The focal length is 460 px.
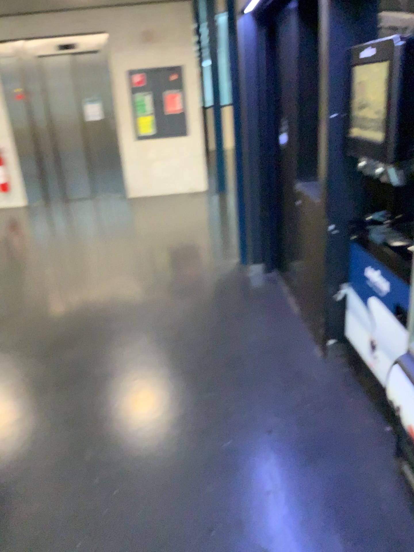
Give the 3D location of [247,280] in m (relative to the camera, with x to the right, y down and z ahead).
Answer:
(0.34, 0.08, 3.73)

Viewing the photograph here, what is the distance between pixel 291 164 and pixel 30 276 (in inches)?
104

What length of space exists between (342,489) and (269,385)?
2.31 feet

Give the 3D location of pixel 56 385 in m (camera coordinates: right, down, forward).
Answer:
(-0.81, 0.62, 2.50)

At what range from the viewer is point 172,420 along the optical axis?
2.16m

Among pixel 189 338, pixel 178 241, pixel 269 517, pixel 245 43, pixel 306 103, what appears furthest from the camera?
pixel 178 241

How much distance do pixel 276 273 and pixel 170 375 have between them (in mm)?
1530

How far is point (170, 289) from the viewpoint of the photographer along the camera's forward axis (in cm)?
368

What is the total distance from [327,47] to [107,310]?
2.23 metres

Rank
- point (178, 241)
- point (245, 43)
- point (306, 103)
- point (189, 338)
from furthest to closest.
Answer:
point (178, 241), point (245, 43), point (189, 338), point (306, 103)

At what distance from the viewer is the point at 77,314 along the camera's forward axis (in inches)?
131

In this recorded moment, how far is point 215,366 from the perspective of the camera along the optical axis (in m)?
2.56

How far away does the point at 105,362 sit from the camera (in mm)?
2689

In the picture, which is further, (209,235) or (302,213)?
(209,235)

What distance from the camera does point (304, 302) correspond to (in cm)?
262

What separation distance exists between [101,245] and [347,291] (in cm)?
334

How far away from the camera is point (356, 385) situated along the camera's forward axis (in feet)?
7.52

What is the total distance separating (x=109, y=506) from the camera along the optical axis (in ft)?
5.61

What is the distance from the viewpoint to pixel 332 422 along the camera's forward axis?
6.77ft

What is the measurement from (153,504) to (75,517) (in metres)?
0.28

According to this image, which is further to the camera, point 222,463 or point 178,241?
point 178,241

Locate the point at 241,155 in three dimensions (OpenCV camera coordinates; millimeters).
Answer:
(259, -839, 3389)

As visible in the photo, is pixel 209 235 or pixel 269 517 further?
pixel 209 235
